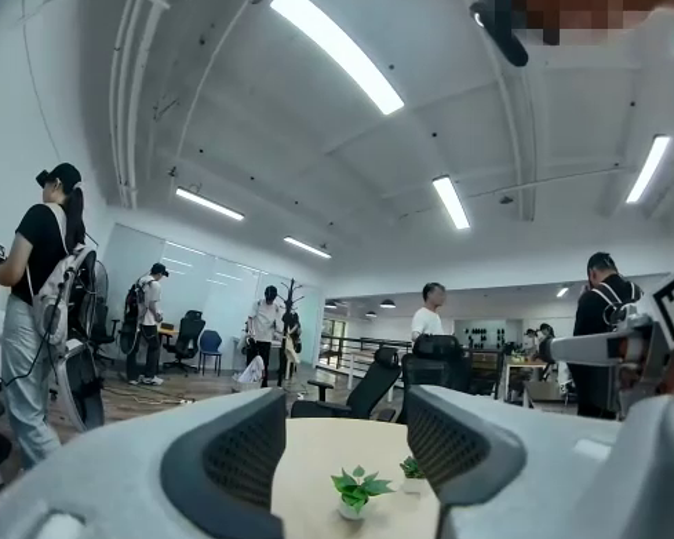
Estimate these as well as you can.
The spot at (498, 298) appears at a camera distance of 11.8 ft.
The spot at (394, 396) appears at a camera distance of 10.9 ft.
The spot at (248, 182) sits 12.4 ft from the camera.
